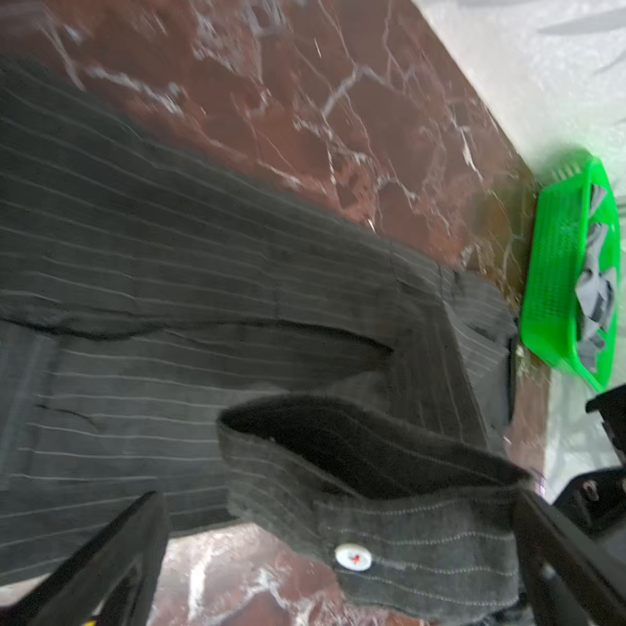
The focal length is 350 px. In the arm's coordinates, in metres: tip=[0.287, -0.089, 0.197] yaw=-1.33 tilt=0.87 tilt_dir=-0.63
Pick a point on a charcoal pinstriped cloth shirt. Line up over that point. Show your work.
Charcoal pinstriped cloth shirt: pixel (243, 359)
Spot straight below the gripper: (320, 505)
Gap right in the image ≈ 0.064 m (measured in the arm's xy plane; from this camera angle, the point appears left of the landing spot)
Gap up in the image ≈ 0.026 m
Image right, in the arm's axes = (cos(yaw), sin(yaw)) = (cos(-1.33), sin(-1.33)) = (0.238, -0.971)
Image up, in the arm's axes = (-sin(yaw), cos(yaw)) = (0.971, 0.238)
Move = gap right × image right + gap up × image up = 0.064 × (0.238, -0.971) + 0.026 × (0.971, 0.238) = (0.040, -0.056) m
Target = tip + move = (0.287, -0.089) + (0.040, -0.056) = (0.327, -0.145) m
Distance to move = √(0.040² + (-0.056)²) = 0.069 m
Lined up before moving (within 0.02 m)? 0.069 ≥ 0.02, so no
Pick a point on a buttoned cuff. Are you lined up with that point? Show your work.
Buttoned cuff: pixel (386, 501)
Spot straight below the gripper: (320, 505)
Gap right in the image ≈ 0.014 m
Gap up in the image ≈ 0.001 m
Image right, in the arm's axes = (cos(yaw), sin(yaw)) = (cos(-1.33), sin(-1.33)) = (0.238, -0.971)
Image up, in the arm's axes = (-sin(yaw), cos(yaw)) = (0.971, 0.238)
Move = gap right × image right + gap up × image up = 0.014 × (0.238, -0.971) + 0.001 × (0.971, 0.238) = (0.004, -0.013) m
Target = tip + move = (0.287, -0.089) + (0.004, -0.013) = (0.291, -0.102) m
Distance to move = √(0.004² + (-0.013)²) = 0.014 m
Lined up (within 0.02 m)? 0.014 < 0.02, so yes
